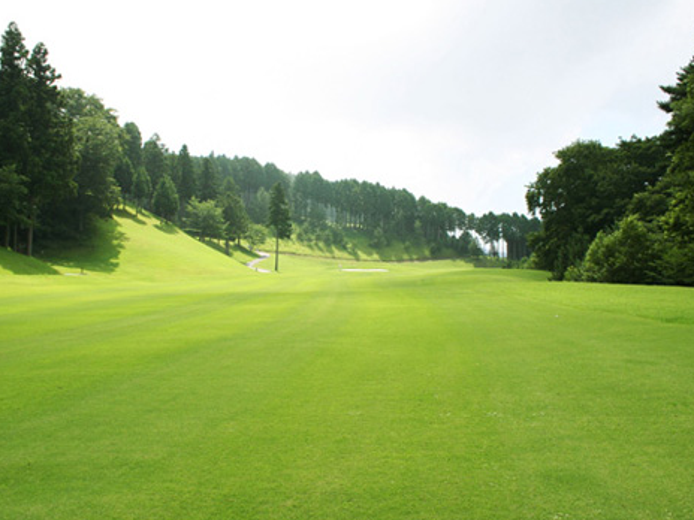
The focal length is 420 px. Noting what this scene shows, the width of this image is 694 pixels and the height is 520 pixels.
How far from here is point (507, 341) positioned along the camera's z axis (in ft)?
32.1

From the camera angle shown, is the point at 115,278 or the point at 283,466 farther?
the point at 115,278

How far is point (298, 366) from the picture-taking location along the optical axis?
24.4 ft

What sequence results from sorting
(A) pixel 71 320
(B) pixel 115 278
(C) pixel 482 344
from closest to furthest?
(C) pixel 482 344
(A) pixel 71 320
(B) pixel 115 278

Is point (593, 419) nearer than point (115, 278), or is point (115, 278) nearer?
point (593, 419)

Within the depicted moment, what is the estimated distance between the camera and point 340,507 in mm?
3257

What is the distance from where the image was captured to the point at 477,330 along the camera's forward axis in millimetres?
11130

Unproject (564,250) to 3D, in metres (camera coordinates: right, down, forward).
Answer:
(21.51, -0.91, 43.53)

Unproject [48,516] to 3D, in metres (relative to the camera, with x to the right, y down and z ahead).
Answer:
(-2.25, 1.94, 3.05)

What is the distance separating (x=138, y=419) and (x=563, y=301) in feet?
56.1

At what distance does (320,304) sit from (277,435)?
13.6 m

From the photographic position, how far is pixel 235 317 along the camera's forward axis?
13622 millimetres

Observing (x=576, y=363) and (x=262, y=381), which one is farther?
(x=576, y=363)

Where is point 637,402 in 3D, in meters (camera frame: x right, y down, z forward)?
(3.75, 1.86, 5.69)

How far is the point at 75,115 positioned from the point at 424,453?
8136cm

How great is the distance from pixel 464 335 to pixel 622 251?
24.9 meters

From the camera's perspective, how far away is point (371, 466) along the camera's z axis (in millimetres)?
3901

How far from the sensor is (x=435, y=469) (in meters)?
3.85

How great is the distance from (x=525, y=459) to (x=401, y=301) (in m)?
15.4

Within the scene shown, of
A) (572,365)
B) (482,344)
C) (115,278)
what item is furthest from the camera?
(115,278)

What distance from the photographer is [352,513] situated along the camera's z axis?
10.4 ft

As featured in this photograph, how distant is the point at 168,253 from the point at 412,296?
45.7 m

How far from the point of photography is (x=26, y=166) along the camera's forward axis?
40611 millimetres
